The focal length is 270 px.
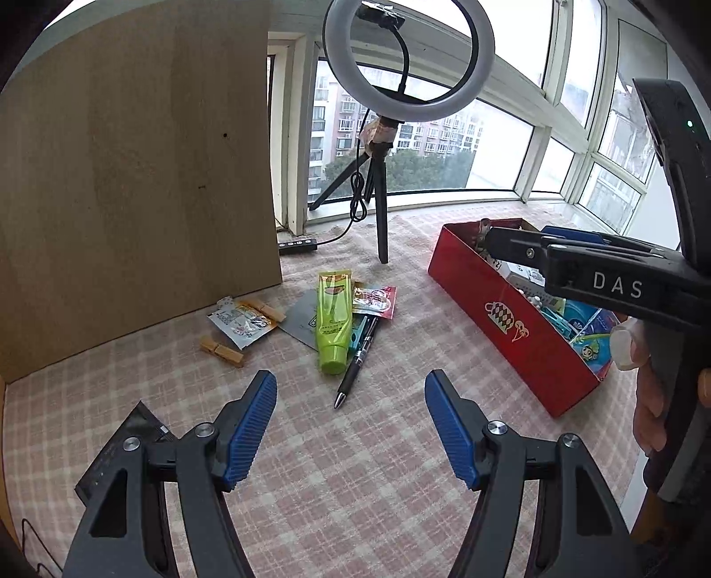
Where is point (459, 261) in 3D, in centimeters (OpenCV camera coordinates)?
(14.9, -5.6, 35.2)

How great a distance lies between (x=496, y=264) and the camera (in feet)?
1.113

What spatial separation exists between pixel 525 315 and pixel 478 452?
263mm

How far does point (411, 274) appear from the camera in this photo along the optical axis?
41.6 centimetres

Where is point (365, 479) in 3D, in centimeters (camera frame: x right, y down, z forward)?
(1.2, 15.6, 20.4)

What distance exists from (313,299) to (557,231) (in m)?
0.291

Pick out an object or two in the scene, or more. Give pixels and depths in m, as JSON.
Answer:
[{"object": "red box", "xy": [511, 320], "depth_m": 0.294}, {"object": "checked cloth", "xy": [356, 489], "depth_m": 0.196}, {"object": "wooden board", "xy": [133, 178], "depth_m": 0.198}]

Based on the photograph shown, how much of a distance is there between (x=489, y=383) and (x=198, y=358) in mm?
338

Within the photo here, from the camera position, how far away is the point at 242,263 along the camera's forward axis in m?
0.322

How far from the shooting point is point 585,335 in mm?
231

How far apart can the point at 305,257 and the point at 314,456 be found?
0.292 metres

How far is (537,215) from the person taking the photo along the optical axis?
776 millimetres

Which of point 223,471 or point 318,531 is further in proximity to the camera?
point 318,531

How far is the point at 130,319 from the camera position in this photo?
0.866 ft

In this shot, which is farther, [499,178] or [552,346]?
[499,178]

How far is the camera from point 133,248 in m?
0.232

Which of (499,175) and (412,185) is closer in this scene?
(412,185)

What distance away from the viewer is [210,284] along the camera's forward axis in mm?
312
